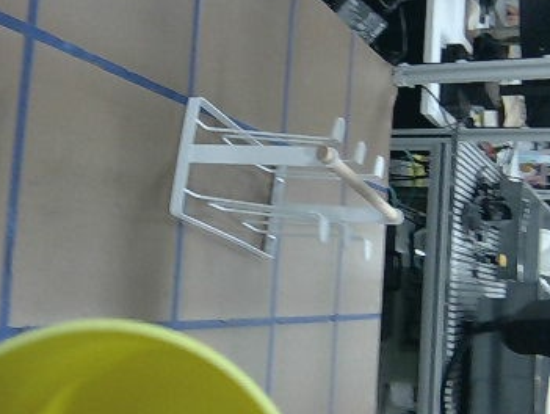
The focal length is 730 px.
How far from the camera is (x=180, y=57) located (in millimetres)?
768

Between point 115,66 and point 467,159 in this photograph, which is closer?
point 115,66

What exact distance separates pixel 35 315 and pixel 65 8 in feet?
0.848

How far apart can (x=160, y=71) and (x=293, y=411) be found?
0.566 meters

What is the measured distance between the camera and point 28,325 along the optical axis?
582 mm

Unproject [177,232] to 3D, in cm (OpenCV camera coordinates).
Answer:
(-10.4, 2.8, 77.5)

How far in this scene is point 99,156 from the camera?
65.4cm

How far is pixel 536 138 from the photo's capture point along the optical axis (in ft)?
6.626

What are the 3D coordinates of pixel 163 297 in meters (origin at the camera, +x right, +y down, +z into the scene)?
(-0.116, 0.094, 0.754)

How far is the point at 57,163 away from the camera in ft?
1.987

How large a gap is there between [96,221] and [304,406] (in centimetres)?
57.0

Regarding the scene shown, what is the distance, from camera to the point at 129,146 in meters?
0.694

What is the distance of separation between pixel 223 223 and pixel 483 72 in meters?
0.758

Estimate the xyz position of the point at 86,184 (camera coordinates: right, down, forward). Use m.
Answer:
(-0.167, -0.020, 0.639)

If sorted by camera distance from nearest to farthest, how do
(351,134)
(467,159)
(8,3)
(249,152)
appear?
(8,3)
(249,152)
(351,134)
(467,159)

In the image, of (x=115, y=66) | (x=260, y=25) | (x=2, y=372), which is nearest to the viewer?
(x=2, y=372)

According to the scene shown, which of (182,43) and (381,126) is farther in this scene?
(381,126)

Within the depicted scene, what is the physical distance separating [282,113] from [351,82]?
27.6 centimetres

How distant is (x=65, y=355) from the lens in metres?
0.160

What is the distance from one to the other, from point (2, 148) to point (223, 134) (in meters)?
0.336

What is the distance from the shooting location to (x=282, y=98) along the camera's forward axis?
997mm

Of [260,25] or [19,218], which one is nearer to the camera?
[19,218]

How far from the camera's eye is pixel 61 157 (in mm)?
611
